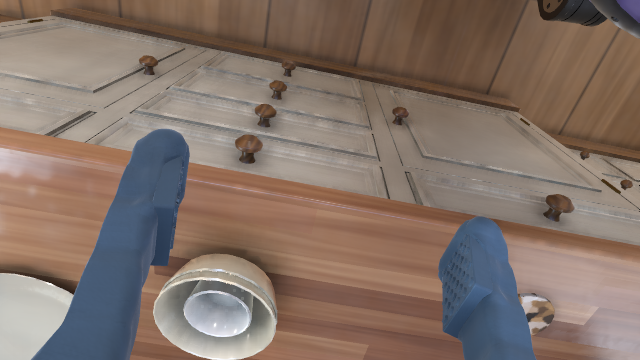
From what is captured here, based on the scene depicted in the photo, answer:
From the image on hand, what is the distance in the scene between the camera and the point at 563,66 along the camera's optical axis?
1.210m

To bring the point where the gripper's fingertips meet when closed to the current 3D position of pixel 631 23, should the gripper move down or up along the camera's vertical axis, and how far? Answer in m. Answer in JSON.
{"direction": "up", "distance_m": 0.165}

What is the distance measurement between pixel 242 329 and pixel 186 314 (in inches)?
2.82

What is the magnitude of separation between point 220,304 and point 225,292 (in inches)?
3.29

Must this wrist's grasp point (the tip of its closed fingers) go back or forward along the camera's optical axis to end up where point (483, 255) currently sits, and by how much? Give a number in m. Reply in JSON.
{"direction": "back", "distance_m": 0.019}

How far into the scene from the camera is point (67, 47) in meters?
0.846

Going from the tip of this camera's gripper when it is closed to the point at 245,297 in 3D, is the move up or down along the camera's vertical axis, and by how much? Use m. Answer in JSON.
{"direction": "down", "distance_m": 0.134}

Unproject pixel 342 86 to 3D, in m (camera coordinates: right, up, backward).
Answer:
(0.065, 0.271, -1.031)

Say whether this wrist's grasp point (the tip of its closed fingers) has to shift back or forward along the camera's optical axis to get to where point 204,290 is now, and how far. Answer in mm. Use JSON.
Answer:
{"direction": "forward", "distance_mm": 286}

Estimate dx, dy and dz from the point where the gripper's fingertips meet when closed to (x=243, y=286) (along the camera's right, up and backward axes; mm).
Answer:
(-87, -110, -264)

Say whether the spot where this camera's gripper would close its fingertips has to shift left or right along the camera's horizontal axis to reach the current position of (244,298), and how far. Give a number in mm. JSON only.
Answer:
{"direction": "left", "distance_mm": 93}

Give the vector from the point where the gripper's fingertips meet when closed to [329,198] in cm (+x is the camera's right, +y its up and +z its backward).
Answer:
(1.0, -1.3, -30.2)

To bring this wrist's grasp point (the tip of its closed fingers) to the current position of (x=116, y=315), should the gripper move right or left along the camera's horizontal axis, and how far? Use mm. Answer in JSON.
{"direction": "left", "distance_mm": 38}

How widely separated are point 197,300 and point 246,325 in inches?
2.91

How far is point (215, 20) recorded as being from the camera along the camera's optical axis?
1.174 meters

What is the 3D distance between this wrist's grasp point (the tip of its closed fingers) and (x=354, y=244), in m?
0.334

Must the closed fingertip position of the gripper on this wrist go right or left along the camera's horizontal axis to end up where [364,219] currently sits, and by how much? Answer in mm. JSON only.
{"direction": "right", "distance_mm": 53}

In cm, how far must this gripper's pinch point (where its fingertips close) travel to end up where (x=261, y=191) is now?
29.9

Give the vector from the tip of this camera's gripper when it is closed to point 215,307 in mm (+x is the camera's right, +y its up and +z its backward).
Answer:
(-143, -164, -349)

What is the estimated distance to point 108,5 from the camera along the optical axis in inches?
45.77
